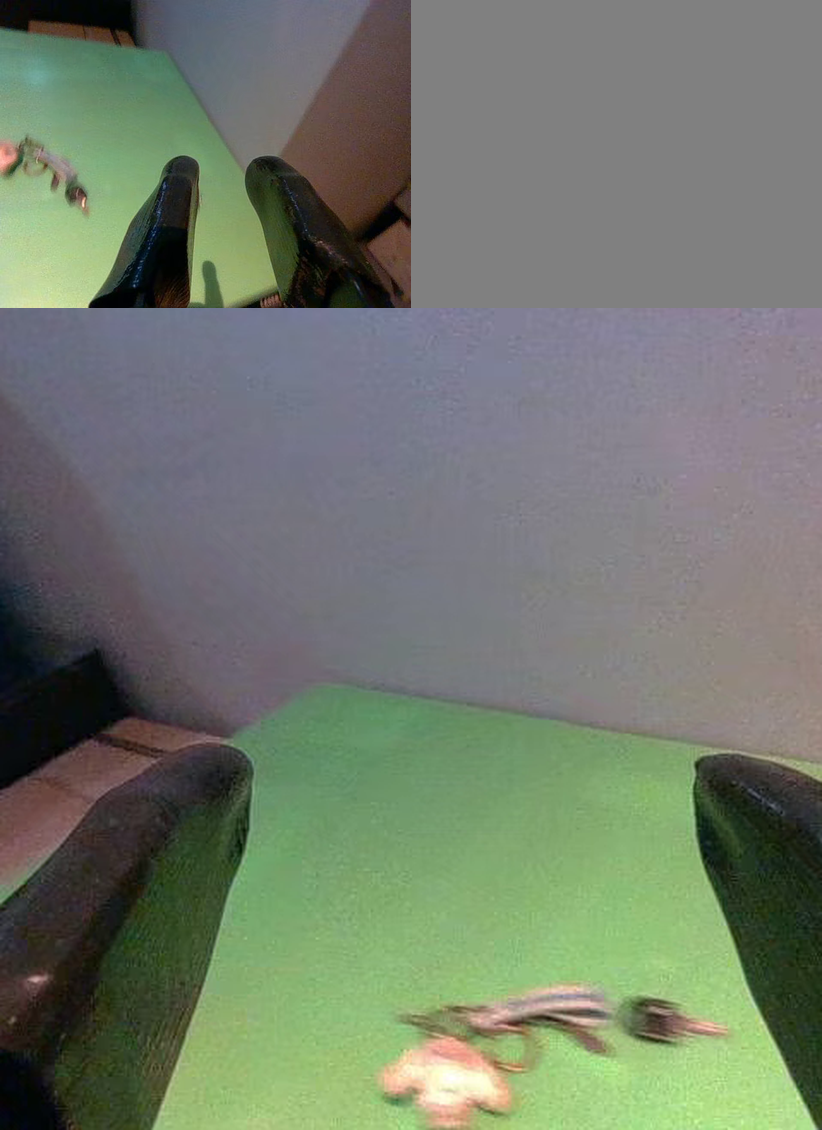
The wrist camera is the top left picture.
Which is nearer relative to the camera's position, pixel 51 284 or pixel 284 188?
pixel 284 188

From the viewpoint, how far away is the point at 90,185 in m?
0.308

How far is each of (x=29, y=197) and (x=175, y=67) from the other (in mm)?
436

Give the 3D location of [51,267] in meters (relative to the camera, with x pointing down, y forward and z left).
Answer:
(0.105, 0.236, 0.141)

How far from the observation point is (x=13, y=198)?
0.272 meters

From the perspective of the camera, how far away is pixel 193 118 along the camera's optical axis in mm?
479

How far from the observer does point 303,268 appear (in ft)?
0.200

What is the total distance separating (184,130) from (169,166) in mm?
356

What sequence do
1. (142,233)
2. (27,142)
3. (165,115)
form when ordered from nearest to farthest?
(142,233) → (27,142) → (165,115)

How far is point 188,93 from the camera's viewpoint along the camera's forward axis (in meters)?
0.541

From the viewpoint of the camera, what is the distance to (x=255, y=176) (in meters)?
0.092

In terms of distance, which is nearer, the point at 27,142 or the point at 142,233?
the point at 142,233

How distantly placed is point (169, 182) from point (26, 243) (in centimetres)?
24.5

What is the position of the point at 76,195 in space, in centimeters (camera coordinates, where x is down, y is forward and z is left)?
(4.9, 29.3, 14.6)

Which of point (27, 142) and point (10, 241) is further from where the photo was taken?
point (27, 142)

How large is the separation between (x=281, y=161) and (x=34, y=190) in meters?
0.292

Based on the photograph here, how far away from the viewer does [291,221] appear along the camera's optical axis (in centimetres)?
6.4

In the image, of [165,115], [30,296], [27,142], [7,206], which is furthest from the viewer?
[165,115]

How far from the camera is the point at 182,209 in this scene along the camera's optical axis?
2.60 inches

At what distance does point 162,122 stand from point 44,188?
0.210 metres

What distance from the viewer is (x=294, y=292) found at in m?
0.065

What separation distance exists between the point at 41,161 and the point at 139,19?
773mm

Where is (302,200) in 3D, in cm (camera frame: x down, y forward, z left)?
(1.3, 6.7, -2.5)
